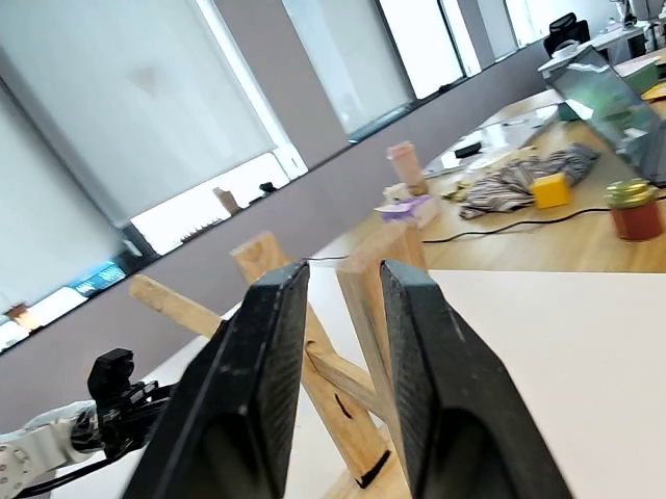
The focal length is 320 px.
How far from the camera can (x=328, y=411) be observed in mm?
273

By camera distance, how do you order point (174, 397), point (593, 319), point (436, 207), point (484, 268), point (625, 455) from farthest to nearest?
1. point (436, 207)
2. point (484, 268)
3. point (593, 319)
4. point (625, 455)
5. point (174, 397)

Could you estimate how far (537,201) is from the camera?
0.612 m

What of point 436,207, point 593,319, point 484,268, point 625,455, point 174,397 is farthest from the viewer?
point 436,207

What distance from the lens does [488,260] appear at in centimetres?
55.0

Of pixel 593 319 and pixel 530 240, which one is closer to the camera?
pixel 593 319

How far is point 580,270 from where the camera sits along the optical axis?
42.5 cm

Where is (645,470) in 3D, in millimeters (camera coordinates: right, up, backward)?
(207, -144, -207)

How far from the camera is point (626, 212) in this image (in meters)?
0.408

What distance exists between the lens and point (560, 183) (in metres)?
0.580

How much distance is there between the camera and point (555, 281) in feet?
1.329

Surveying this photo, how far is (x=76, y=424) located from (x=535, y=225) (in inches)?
28.85

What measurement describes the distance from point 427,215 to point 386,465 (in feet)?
2.132

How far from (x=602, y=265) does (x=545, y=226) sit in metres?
0.158

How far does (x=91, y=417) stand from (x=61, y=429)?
41mm

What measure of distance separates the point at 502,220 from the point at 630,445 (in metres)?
0.487

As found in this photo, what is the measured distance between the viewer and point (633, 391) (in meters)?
0.254

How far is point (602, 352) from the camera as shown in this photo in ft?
0.974

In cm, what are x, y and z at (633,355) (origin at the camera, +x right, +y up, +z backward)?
(26.1, -8.6, -28.0)

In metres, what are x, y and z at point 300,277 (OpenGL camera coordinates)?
(-0.011, -0.005, -0.084)

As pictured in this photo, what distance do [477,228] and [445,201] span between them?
0.845 feet

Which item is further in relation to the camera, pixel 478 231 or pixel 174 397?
pixel 478 231
